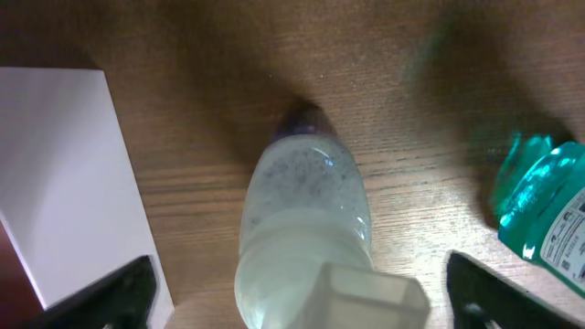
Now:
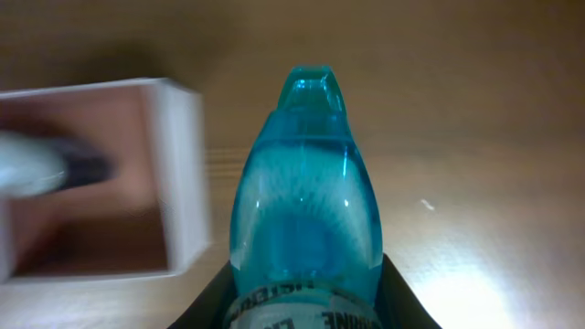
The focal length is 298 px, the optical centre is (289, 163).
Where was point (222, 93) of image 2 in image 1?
[158, 67]
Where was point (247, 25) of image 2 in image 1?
out of view
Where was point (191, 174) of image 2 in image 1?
[116, 228]
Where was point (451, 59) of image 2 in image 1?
out of view
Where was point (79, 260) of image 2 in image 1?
out of view
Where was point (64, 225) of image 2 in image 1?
out of view
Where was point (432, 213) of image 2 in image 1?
hidden
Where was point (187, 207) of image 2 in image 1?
hidden
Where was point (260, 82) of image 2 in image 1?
[228, 42]
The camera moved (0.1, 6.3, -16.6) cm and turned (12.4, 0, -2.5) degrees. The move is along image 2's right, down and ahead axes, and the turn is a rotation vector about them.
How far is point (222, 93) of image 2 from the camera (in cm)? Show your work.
Same point in image 1: (158, 67)
Lens distortion: small
With the camera's turn undone = (158, 67) rotated by (-12.4, 0, 2.5) degrees = (167, 129)
Parallax in x = 167 − 222 = -55 px
Pixels from centre = 167 − 289 = -122 px
Depth = (focal length × move right − pixels from centre × move ahead) ÷ parallax = (298 × 0.1 − (-122) × (-16.6)) ÷ (-55) = (29.8 − 2025.2) ÷ (-55) = -1995.4 ÷ (-55) = 36.3 cm
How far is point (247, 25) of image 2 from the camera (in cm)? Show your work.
Same point in image 1: out of view, so can't triangulate
Depth by eye ≈ 35.5 cm
